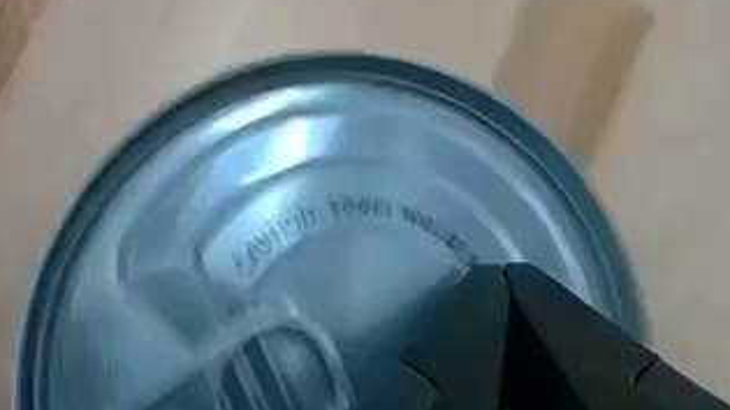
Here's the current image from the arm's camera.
[request] What's the camera depth reading for point (385, 105)? I need it in m. Number only.
[reply] 0.109
[request] What's the camera depth reading for point (721, 59)? I need it in m. Number only.
[reply] 0.168
[request] What's the camera depth reading for point (682, 12)? I need it in m. Number only.
[reply] 0.169
[request] What's the camera depth reading for point (531, 24)? I need it in m. Number only.
[reply] 0.157
[request] What's the camera depth reading for point (422, 198)? I need it in m. Number only.
[reply] 0.108
[request] What's the camera depth reading for point (274, 297)? I need it in m. Number only.
[reply] 0.104
[request] What distance is there between point (422, 198) and point (52, 318)? I need it in m. Number only.
[reply] 0.051
[request] What distance separates point (52, 318) from the camera? I need it in m. Number only.
[reply] 0.102
